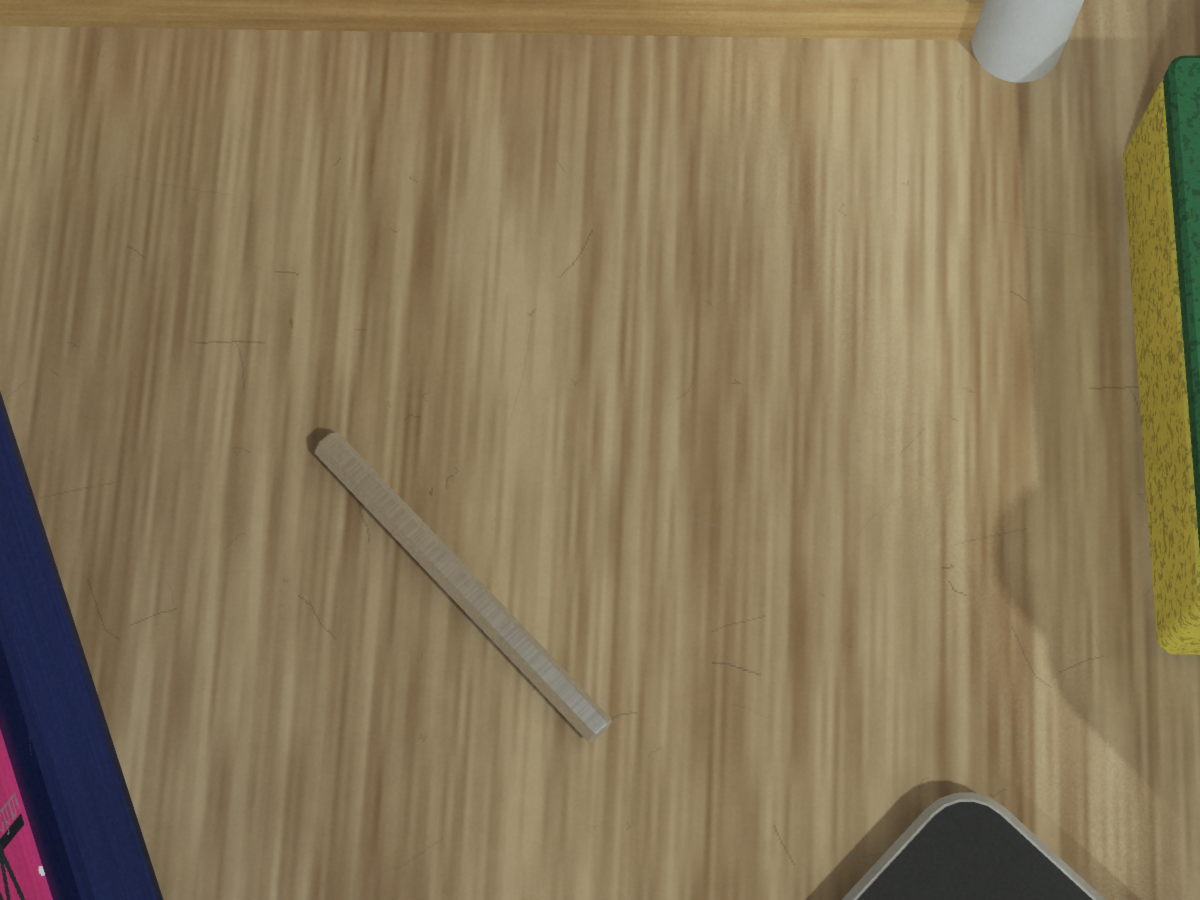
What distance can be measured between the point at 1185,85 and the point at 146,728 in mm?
225

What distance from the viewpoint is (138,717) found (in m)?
0.446

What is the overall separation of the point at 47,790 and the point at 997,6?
0.291 m

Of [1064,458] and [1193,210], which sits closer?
[1193,210]

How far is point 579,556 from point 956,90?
12.4 cm

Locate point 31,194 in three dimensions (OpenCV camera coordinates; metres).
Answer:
(-0.112, -0.050, 0.479)

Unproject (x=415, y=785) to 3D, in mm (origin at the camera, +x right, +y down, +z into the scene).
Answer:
(-34, 61, 443)

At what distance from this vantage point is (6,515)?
25.0cm

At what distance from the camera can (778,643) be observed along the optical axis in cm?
45.3

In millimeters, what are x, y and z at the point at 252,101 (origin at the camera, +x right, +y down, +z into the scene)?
(-70, -70, 486)

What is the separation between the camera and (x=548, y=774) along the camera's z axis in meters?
0.444

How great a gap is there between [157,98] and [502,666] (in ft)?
0.446

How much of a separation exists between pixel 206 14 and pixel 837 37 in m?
0.127

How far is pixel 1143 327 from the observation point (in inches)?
18.29

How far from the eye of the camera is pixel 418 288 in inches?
18.66

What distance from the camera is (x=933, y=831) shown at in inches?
17.09

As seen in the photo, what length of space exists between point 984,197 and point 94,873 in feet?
0.952

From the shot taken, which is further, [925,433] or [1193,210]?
[925,433]

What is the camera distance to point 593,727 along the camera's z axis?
442 mm

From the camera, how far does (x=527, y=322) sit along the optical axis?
0.472 m
